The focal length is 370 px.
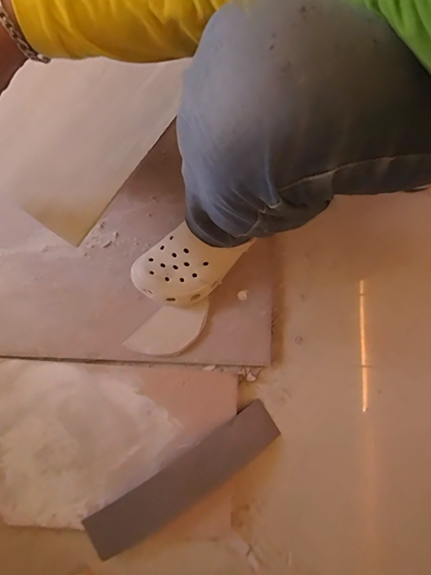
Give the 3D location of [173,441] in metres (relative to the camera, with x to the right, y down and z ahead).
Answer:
(-0.066, 0.246, 0.587)

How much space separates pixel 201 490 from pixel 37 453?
0.268m

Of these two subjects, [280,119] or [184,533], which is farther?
[184,533]

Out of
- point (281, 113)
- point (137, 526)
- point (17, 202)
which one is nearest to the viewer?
point (281, 113)

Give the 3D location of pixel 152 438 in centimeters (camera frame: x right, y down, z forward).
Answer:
(-10.2, 24.2, 58.9)

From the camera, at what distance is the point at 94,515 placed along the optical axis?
1.861ft

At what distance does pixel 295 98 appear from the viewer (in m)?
0.178

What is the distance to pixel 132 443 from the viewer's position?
23.07 inches

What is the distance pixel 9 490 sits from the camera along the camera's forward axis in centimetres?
58.0

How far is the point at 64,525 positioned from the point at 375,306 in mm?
615

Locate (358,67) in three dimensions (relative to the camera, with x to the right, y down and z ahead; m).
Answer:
(0.073, -0.112, 0.187)

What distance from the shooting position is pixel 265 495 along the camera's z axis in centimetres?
62.8

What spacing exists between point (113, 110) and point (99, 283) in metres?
0.285

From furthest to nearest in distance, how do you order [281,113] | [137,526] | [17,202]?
[137,526], [17,202], [281,113]

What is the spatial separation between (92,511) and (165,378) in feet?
0.740

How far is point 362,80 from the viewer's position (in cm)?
18.8

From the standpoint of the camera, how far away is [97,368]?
2.020ft

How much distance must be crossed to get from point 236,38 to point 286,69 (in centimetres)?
3.1

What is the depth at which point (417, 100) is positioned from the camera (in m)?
0.211

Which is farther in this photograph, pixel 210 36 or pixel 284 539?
pixel 284 539

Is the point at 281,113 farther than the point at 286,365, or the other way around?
the point at 286,365

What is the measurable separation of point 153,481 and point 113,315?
269 mm

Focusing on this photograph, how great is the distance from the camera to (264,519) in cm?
61.2
